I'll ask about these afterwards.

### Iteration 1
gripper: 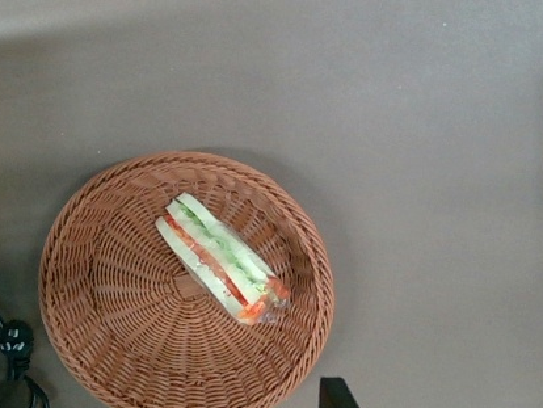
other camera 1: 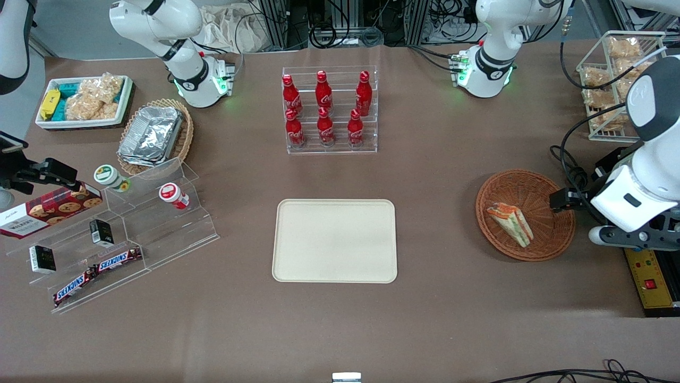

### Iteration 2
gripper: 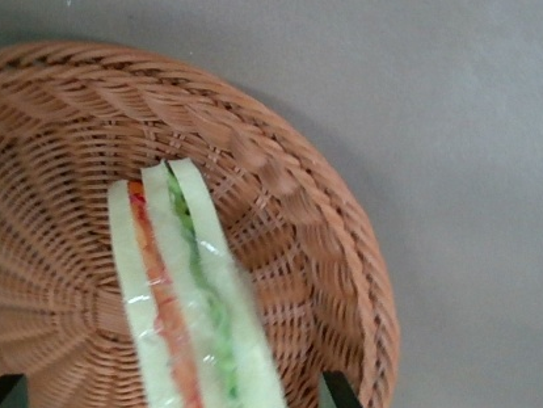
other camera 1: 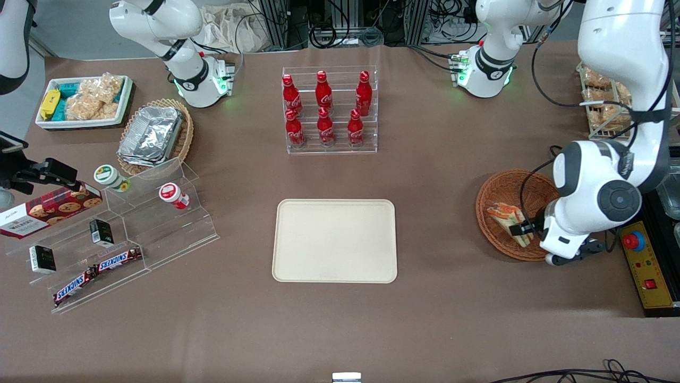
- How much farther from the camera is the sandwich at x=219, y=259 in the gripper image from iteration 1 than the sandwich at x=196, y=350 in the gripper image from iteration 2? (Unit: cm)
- 25.4 cm.
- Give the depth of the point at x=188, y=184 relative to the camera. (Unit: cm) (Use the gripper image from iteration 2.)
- Approx. 23.9 cm.
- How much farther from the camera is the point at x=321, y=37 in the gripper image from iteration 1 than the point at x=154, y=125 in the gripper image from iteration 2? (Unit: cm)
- 24.3 cm.
